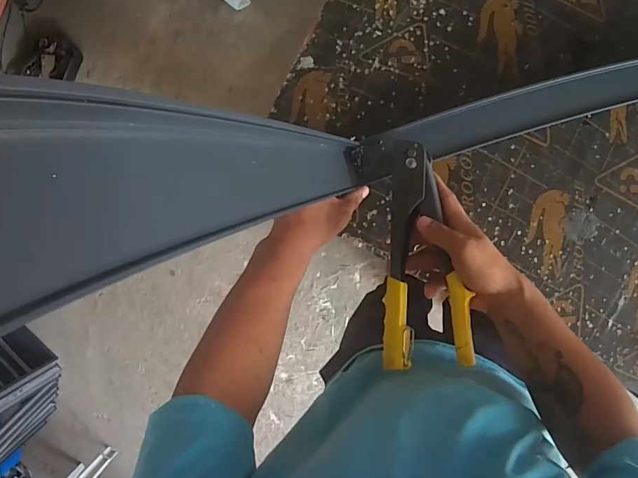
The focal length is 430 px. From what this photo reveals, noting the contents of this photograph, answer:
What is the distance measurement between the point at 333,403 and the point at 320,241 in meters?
0.17

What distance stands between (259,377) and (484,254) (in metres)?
0.23

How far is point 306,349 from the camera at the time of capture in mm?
1401

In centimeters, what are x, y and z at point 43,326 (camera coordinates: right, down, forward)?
(-136.6, 39.2, 176.3)

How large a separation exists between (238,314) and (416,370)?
0.19 meters

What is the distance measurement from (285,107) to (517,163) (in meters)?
0.30

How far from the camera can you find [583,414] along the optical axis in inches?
12.20

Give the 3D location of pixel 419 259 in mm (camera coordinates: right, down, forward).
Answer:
(109, 22, 461)

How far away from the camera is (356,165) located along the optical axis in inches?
19.60

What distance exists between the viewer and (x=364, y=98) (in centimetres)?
50.8

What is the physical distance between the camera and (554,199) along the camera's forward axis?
467mm

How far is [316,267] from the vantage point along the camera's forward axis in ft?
4.49

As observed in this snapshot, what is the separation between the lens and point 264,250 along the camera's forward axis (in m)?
0.46

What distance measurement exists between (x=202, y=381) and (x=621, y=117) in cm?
55.4

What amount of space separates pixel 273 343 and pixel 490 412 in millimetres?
207

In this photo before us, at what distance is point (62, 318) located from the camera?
1.71 metres

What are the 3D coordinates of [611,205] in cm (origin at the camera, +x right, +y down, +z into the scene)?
(36.2, -4.9, 44.7)

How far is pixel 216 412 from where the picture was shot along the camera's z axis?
1.022ft
